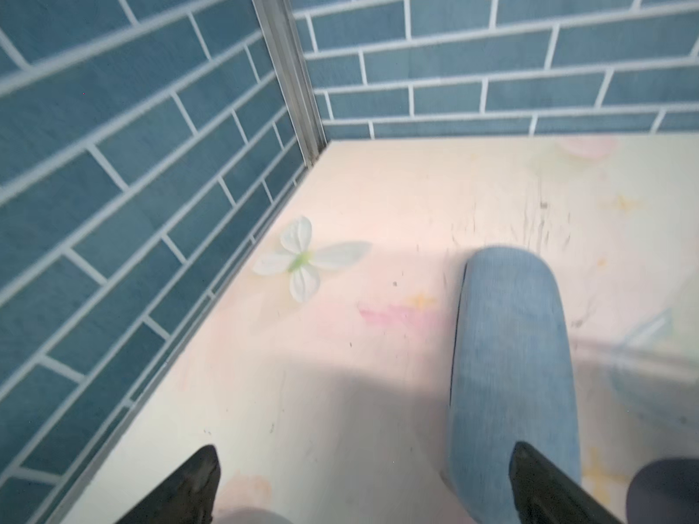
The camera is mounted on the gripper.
From the viewpoint, point (312,70) is farther than point (60,224) by approximately 8.5 inches.
Going straight from point (200,264) to point (275,172) covers 6.7 inches.
Point (275,172) is farther from the camera than point (153,217) by 6.1 inches.
Of point (426,349) and point (200,264), the more distant from the viewpoint is point (200,264).
The Euclidean distance from point (312,70) to point (60,224) measures 13.7 inches.
Relative to the camera, point (645,230) sits at a depth of 8.9 inches.
distance from point (645,230) to point (153,217) is roughly 16.6 inches
